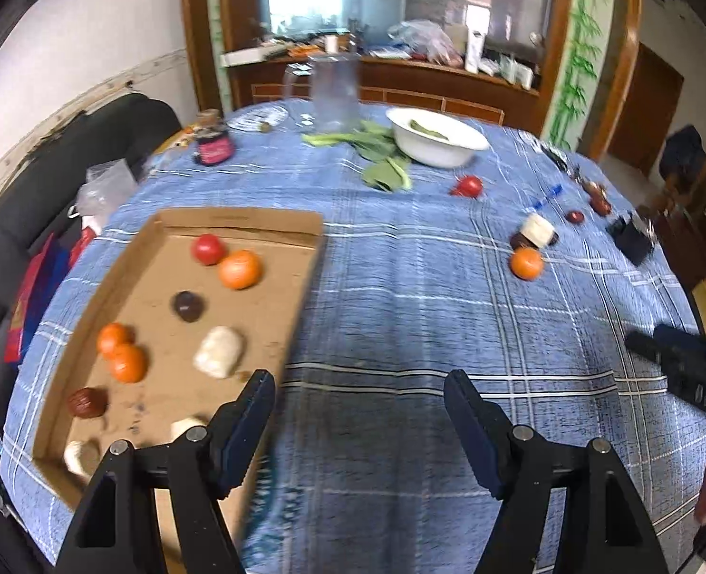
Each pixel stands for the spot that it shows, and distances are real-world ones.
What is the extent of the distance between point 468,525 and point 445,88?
102.8cm

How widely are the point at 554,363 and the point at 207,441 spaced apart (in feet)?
0.82

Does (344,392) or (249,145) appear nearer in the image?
(344,392)

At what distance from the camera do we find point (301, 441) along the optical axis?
16.8 cm

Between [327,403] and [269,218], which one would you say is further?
[269,218]

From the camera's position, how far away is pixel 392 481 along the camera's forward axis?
0.494 feet

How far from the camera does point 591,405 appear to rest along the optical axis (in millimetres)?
170

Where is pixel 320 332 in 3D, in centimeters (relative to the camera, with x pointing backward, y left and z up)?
(-21.9, 2.5, -3.5)

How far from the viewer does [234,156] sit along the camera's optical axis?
1.372ft

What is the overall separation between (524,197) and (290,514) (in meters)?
0.44

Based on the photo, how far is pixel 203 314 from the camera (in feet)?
0.74

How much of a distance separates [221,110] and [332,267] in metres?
1.51

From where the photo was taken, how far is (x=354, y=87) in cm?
37.8

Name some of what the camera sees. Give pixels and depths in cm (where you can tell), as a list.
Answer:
- orange (240, 269): 22.5 cm
- dark red fruit (88, 402)

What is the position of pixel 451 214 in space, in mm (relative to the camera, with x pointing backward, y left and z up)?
(-315, -112, 83)

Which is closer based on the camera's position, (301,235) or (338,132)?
(301,235)

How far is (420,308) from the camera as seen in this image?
234mm

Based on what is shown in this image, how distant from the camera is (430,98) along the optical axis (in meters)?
0.79
